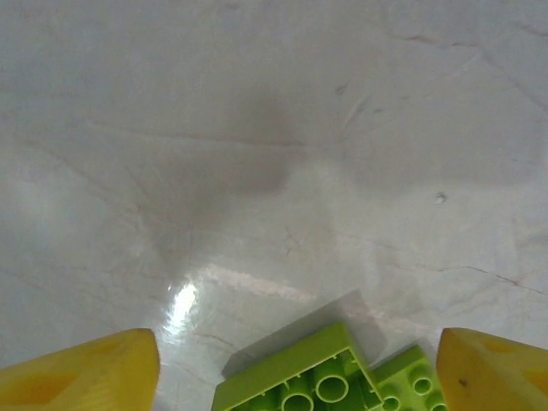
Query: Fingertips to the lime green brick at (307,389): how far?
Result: Around 3.0 inches, I'd say.
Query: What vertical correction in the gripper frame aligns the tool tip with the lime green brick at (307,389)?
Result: Go 2.6 inches down.
